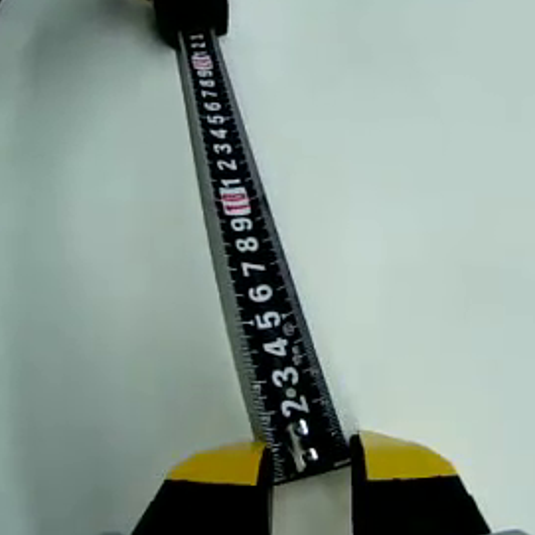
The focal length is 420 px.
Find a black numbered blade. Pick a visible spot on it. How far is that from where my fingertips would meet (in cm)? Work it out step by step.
Where the fingertips would meet: at (311, 434), depth ≈ 12.5 cm
Black numbered blade: at (279, 372), depth ≈ 12.8 cm
Ahead = object depth - fingertip depth = 12.8 - 12.5 = 0.3 cm
Right of the fingertips ≈ -1.0 cm
Down from the fingertips ≈ -2.1 cm
Distance = sqrt(ahead^2 + right^2 + down^2) = sqrt(0.3^2 + (-1.0)^2 + (-2.1)^2) = 2.3 cm
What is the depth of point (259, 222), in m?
0.158
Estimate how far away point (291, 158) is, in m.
0.185
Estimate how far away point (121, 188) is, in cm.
18.2
